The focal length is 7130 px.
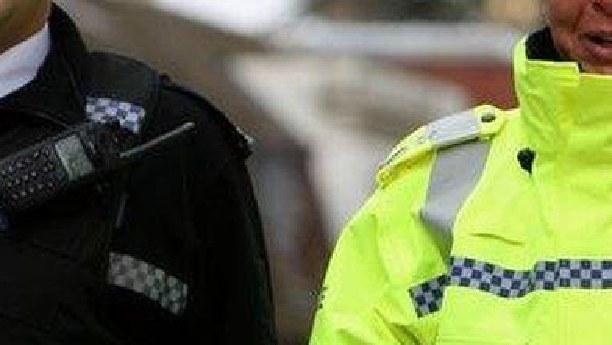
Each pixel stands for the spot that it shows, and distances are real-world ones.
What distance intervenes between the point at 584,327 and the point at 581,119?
0.34 m

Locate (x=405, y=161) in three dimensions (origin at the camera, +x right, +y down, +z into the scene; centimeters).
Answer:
(16, -2, 1130)

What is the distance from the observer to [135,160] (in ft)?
39.1

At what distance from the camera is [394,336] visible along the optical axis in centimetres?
1098

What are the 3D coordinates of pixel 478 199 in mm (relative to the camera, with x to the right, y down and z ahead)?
(268, 41, 11073)

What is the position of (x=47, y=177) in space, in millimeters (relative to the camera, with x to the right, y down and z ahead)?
(-423, 8, 11666)

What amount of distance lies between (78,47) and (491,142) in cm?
107

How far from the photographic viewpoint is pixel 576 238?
35.8ft

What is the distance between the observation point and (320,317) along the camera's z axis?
11.1m

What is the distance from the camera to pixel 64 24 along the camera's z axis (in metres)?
12.2

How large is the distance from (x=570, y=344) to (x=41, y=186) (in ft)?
3.94

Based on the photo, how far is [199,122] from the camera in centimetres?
1215

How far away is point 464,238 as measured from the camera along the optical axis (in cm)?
1100

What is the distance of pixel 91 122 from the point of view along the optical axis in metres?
11.9

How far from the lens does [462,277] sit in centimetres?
1098

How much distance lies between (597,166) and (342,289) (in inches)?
17.9

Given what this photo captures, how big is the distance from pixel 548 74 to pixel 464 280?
34cm
